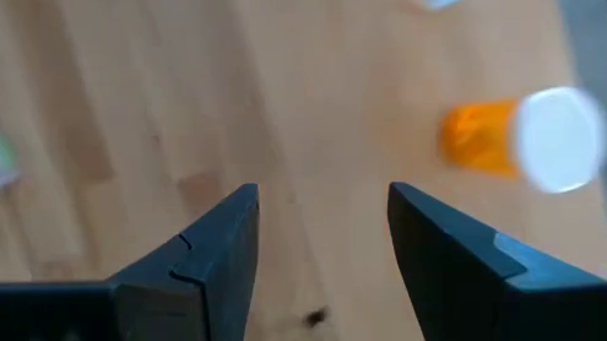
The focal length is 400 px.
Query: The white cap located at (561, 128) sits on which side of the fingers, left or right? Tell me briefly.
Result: That's right.
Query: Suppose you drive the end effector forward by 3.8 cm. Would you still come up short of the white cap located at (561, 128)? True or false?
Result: true
